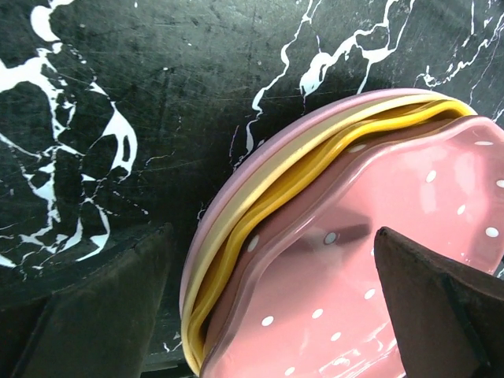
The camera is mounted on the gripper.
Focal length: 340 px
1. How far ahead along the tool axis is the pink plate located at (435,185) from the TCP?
2.4 cm forward.
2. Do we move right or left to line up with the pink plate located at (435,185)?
That's right.
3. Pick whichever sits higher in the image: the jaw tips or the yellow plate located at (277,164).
The yellow plate located at (277,164) is higher in the image.
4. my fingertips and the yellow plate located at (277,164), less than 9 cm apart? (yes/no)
yes
